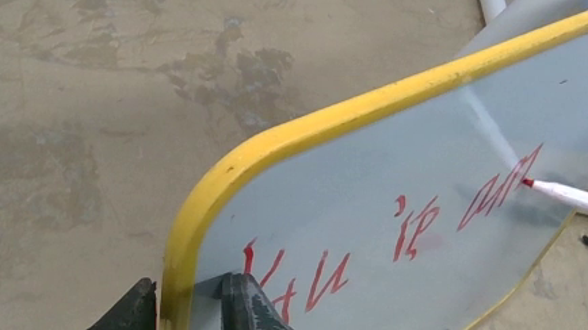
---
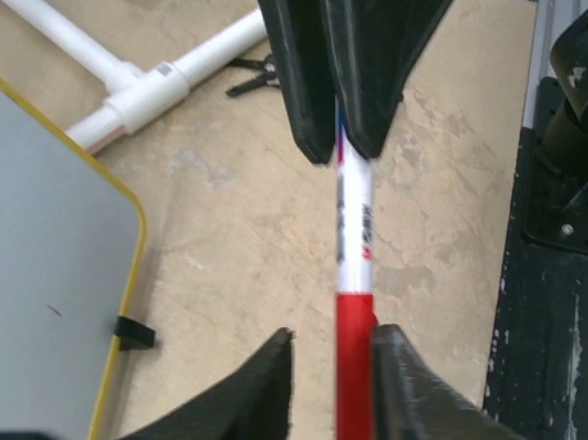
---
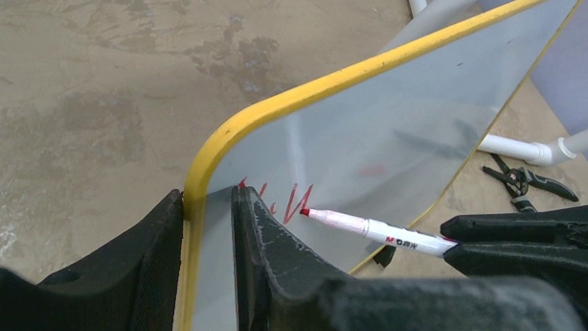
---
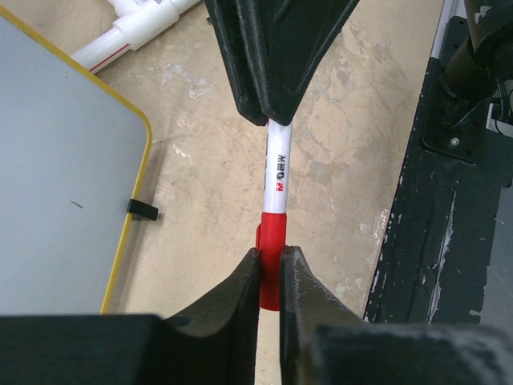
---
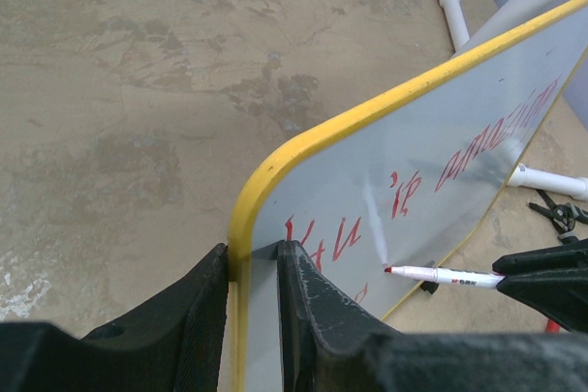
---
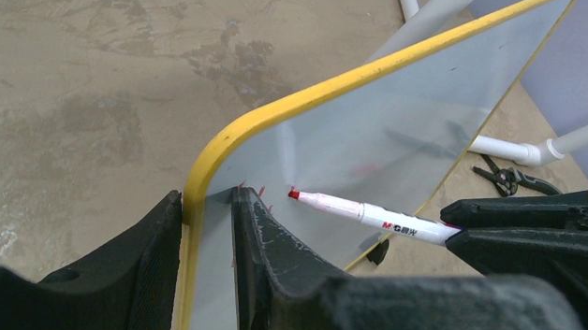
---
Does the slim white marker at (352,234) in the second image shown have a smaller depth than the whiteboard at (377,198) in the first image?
yes
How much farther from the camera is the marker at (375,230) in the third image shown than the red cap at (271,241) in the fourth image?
5.9 centimetres
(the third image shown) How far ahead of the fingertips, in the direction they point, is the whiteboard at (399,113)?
roughly 6.7 centimetres
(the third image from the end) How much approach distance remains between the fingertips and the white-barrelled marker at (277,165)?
roughly 2.6 centimetres
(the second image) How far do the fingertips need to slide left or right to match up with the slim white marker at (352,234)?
right by 0.4 centimetres
